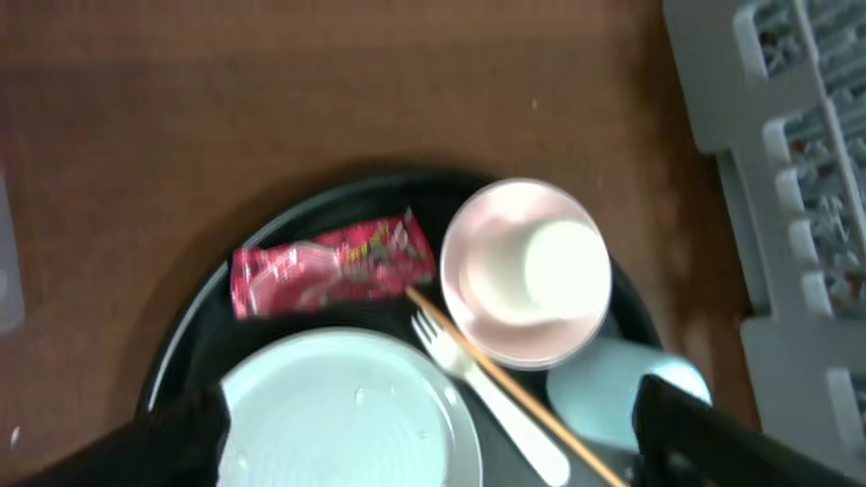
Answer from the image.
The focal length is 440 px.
Input: Gripper needs to line up with the red snack wrapper. Right or left?
Output: Left
Input: Moving the red snack wrapper toward the small white cup: is that a move to the left or to the right in this view?
Output: Right
Input: If the camera-carrying gripper advances 30 centimeters, do the fingertips travel past the point even with the small white cup?
Output: Yes
Input: Does moving the gripper forward 32 centimeters result in the fingertips passing the red snack wrapper?
Output: Yes
